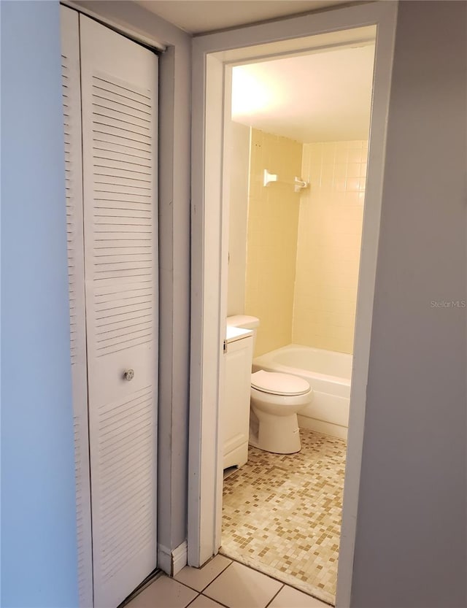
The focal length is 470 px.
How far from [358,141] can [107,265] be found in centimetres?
298

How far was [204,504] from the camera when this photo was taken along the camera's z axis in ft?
6.88

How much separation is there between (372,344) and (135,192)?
99 centimetres

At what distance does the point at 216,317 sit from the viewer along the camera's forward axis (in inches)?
79.5

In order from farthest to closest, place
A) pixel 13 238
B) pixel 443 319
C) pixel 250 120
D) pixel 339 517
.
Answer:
1. pixel 250 120
2. pixel 339 517
3. pixel 443 319
4. pixel 13 238

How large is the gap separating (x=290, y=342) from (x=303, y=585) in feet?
8.44

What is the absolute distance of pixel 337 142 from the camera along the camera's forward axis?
4.00 metres

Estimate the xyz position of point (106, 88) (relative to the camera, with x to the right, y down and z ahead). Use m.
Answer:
(-0.41, -0.70, 1.54)

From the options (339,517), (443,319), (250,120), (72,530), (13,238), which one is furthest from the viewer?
(250,120)

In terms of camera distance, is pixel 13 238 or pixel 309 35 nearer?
pixel 13 238

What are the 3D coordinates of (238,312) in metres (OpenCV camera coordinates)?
(0.04, 0.06, 3.53)

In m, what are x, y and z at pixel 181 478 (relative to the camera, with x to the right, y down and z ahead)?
(-0.23, 0.76, 2.05)

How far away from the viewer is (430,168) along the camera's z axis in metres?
1.42

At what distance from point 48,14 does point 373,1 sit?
109 centimetres

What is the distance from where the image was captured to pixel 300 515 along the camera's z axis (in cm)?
253

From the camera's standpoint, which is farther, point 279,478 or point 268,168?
point 268,168

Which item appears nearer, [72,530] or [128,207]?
[72,530]

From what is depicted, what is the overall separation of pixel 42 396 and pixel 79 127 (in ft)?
3.21

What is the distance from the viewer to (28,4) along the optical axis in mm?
712

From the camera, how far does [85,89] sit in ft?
4.82

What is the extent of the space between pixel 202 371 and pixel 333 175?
106 inches

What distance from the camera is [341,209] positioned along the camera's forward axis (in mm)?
4090

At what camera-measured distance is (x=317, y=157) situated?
411 cm
